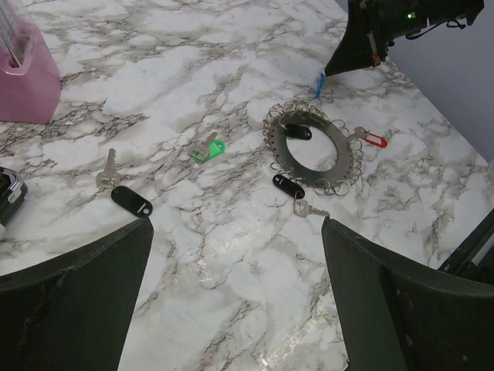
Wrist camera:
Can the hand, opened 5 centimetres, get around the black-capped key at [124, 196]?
Yes
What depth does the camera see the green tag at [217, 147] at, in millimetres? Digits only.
404
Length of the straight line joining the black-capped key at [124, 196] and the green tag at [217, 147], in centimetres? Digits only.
13.5
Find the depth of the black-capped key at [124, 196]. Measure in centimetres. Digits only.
33.1
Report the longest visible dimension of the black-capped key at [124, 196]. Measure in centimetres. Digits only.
4.9
